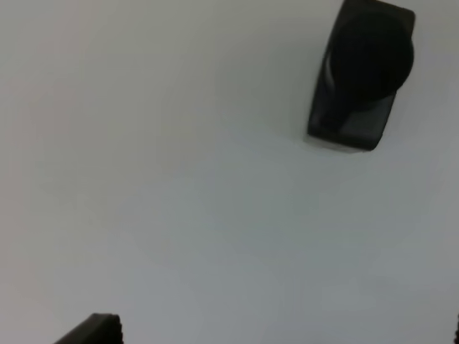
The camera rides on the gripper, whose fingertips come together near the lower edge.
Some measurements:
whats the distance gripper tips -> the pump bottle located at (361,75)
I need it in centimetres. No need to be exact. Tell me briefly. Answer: It's 12 cm.
